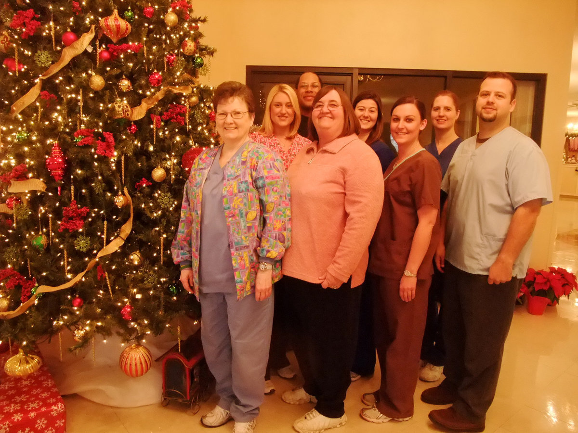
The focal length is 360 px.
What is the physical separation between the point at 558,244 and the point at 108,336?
21.4ft

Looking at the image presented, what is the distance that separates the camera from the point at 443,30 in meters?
3.43

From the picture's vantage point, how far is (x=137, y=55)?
195cm

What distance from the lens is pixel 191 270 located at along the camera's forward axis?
1807mm

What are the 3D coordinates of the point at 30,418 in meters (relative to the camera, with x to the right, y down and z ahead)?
(-1.23, 0.96, 1.73)

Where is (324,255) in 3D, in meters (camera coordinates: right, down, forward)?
(0.16, 0.17, 1.60)

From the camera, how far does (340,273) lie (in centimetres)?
154

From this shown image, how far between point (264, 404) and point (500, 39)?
3.73 meters

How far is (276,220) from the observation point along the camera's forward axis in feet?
5.12

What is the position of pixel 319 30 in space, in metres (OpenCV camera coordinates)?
(0.29, -1.76, 3.44)

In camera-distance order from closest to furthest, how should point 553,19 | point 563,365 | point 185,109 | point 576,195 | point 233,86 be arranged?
point 233,86 → point 185,109 → point 563,365 → point 553,19 → point 576,195

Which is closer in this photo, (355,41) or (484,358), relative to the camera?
(484,358)

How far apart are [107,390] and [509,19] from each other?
4.39 m

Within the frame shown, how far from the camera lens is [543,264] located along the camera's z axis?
3.68 m

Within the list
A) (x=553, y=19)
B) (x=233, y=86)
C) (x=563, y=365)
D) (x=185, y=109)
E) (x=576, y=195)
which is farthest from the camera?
(x=576, y=195)

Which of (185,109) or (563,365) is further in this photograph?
(563,365)

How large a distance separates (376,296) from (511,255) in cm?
63

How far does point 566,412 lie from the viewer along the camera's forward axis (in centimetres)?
202

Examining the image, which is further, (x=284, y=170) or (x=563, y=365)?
(x=563, y=365)

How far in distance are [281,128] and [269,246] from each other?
86cm

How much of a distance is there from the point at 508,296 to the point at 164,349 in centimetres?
193

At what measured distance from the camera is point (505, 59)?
347cm

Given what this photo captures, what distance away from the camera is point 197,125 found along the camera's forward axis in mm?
2211
